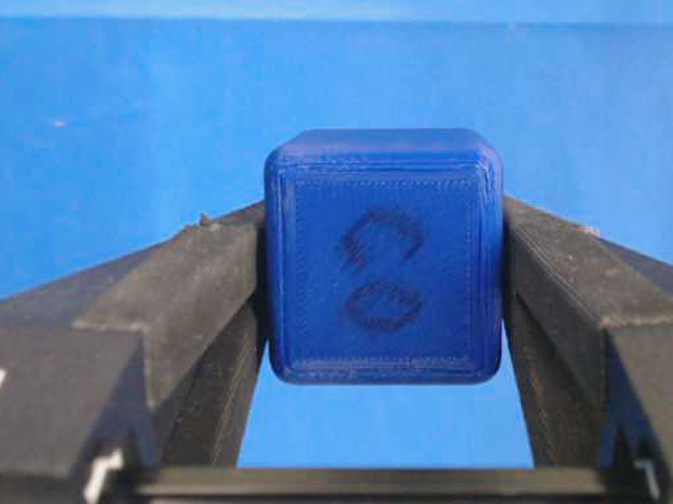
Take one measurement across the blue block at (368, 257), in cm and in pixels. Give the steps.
Actual span ≈ 3.7 cm
Opposite edges: (267, 257), (500, 257)
Span in pixels = 500 - 267 = 233 px
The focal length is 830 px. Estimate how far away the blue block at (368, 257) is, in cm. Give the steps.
Depth = focal length × actual span / span in pixels = 830 × 3.7 / 233 = 13.2 cm
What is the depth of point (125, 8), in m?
0.31
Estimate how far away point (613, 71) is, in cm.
30.7
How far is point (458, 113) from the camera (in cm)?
30.8
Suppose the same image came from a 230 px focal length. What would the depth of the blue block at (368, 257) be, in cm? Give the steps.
Depth = focal length × actual span / span in pixels = 230 × 3.7 / 233 = 3.7 cm
